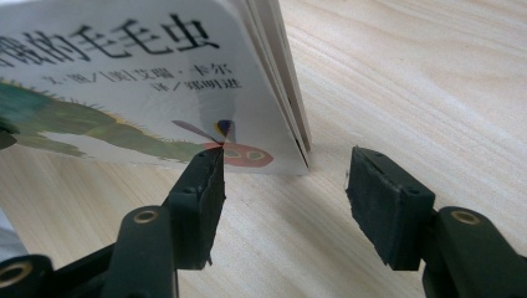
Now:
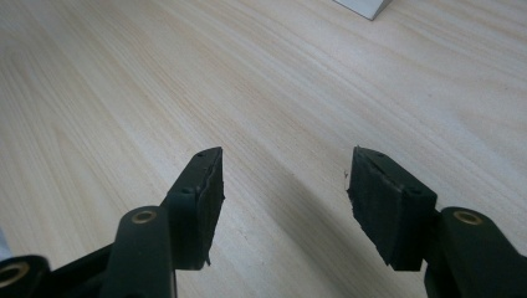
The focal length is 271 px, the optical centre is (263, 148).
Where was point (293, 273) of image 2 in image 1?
[294, 230]
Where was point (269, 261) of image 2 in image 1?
[271, 223]
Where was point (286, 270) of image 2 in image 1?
[287, 228]
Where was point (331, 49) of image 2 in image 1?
[309, 27]
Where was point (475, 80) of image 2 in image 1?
[440, 41]
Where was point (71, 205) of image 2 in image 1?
[79, 197]
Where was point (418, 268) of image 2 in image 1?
on the gripper
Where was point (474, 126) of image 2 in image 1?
[442, 81]
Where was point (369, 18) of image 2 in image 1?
out of view
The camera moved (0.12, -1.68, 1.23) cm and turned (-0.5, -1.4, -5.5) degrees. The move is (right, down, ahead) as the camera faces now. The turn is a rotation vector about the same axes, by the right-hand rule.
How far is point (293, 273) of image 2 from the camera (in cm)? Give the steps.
Same point in image 1: (294, 230)
Lens distortion: small
With the camera's turn undone = (294, 230) rotated by (0.5, 1.4, 5.5) degrees = (293, 231)
Disparity in y = 231 - 273 = -42 px
Pixels from centre = 231 - 148 = 83 px
Depth = (focal length * move down - pixels from centre * move ahead) / disparity = (271 * (-1.68) - 83 * 1.23) / (-42) = (-455.28 - 102.09) / (-42) = -557.37 / (-42) = 13.3 cm
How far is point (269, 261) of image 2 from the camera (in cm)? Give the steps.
Same point in image 1: (271, 223)
Lens distortion: small
With the camera's turn undone = (271, 223) rotated by (0.5, 1.4, 5.5) degrees = (270, 221)
Disparity in y = 221 - 261 = -40 px
Pixels from centre = 221 - 148 = 73 px
Depth = (focal length * move down - pixels from centre * move ahead) / disparity = (271 * (-1.68) - 73 * 1.23) / (-40) = (-455.28 - 89.79) / (-40) = -545.07 / (-40) = 13.6 cm
